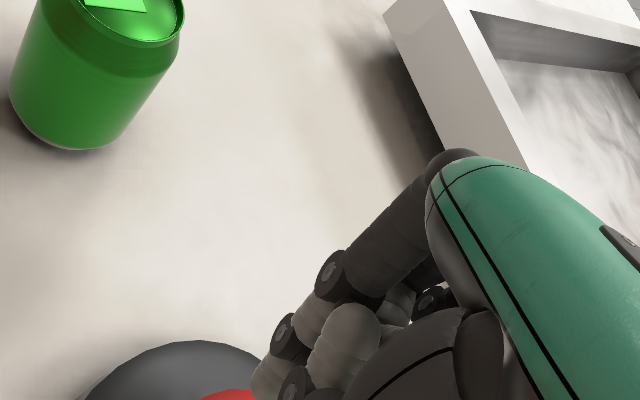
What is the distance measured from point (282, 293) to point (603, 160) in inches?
17.12

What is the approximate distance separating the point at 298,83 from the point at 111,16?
0.189m

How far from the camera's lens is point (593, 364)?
0.077m

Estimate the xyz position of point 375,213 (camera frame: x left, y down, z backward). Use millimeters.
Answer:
(-37, 9, -376)

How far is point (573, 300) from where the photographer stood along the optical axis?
0.086m

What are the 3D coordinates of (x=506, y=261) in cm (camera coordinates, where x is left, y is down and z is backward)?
(-3.3, 1.1, -10.0)

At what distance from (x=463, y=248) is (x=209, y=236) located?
19.9cm

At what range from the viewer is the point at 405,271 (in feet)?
0.509

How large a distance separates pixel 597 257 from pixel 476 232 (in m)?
0.022

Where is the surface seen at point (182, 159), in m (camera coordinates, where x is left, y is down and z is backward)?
(0.073, -0.021, -0.301)

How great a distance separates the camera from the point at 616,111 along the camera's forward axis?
68.2 centimetres

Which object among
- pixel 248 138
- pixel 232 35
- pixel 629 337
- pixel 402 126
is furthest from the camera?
pixel 402 126

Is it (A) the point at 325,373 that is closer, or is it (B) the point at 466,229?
(B) the point at 466,229

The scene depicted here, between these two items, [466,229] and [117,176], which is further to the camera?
[117,176]

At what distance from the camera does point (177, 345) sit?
0.759 feet

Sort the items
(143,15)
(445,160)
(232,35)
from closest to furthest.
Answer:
1. (445,160)
2. (143,15)
3. (232,35)

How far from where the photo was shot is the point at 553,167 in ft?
1.675

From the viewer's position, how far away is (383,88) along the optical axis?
445 millimetres

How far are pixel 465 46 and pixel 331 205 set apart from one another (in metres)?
0.149

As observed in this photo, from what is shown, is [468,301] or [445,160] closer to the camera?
[468,301]

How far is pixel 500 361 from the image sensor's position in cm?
9.1

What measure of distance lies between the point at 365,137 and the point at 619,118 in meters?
0.427

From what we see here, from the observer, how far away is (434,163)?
0.145 meters
